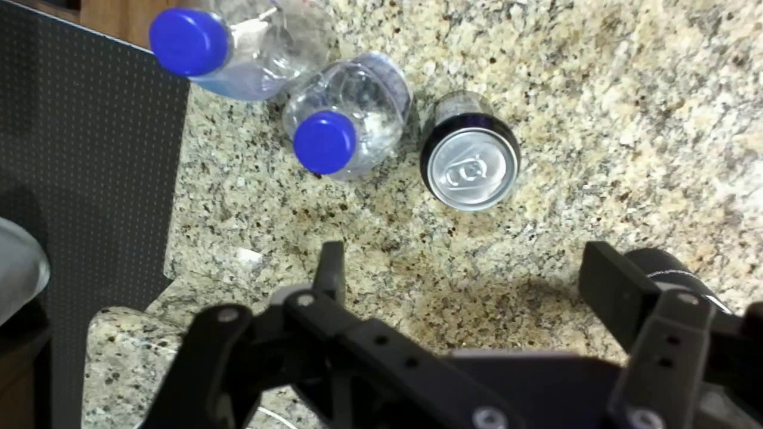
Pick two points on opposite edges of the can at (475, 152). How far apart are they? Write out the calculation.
Real size ≈ 6.0 cm
Edges: (422, 144), (520, 159)
Size in pixels = √((520 − 422)² + (159 − 144)²) = 99 px
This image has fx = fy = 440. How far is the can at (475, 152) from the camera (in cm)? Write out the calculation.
Depth = focal length × real size ÷ size in pixels = 440 × 6.0 ÷ 99 = 26.7 cm
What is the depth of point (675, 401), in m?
0.074
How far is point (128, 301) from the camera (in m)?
1.598
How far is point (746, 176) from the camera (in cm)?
37.3
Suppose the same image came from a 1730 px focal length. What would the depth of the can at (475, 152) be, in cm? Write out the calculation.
Depth = focal length × real size ÷ size in pixels = 1730 × 6.0 ÷ 99 = 104.8 cm
